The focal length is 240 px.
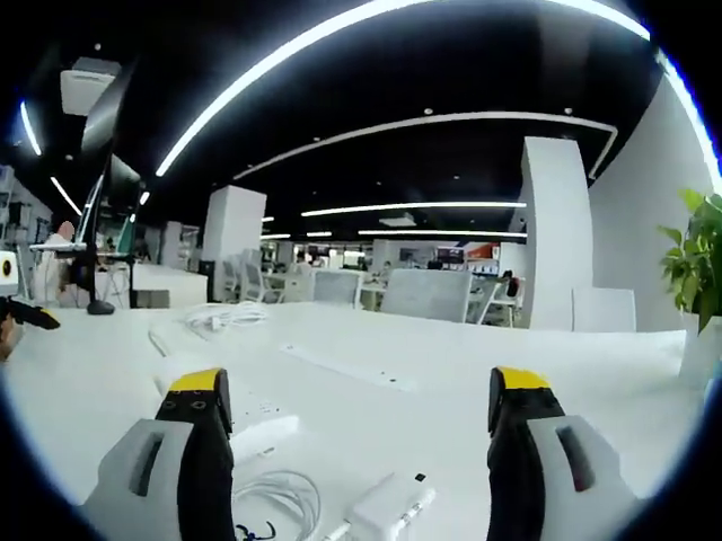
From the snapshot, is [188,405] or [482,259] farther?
[482,259]

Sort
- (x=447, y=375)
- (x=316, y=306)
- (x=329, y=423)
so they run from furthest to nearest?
1. (x=316, y=306)
2. (x=447, y=375)
3. (x=329, y=423)

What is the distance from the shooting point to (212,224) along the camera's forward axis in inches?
156.06

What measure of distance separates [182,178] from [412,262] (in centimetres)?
501.4

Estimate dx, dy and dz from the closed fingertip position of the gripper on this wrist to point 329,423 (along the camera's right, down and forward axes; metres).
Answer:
(-0.042, 0.110, 0.087)

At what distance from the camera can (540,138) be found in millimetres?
1863

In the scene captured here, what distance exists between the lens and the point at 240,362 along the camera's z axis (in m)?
0.337

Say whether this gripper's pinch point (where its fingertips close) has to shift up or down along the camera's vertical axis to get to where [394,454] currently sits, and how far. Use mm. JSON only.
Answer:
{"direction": "down", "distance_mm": 114}

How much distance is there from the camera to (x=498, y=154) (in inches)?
101.41

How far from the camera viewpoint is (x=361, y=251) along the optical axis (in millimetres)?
4561

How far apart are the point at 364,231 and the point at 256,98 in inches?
121.57

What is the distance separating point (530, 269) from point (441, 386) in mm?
2551

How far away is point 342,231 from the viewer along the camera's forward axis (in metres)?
4.630

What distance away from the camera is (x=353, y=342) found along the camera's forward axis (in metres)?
0.549

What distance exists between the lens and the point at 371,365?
0.400 meters

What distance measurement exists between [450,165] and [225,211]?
3903 mm

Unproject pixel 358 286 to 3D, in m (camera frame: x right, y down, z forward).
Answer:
(-0.008, 0.149, 1.963)

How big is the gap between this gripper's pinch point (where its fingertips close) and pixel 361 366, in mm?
289

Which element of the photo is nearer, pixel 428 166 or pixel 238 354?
pixel 238 354

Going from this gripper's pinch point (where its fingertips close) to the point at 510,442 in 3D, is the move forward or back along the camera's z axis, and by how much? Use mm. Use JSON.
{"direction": "back", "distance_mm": 75}

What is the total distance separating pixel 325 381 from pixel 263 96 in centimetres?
290.6

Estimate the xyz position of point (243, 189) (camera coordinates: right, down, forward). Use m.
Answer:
(-2.251, -1.535, 4.069)

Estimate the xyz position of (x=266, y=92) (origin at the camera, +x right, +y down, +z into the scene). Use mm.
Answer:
(-1023, -1954, 1968)

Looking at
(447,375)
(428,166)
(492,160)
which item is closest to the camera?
(447,375)

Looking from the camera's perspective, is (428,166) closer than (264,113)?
No

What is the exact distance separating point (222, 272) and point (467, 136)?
435.8 cm

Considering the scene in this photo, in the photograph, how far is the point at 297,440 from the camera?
0.582 feet
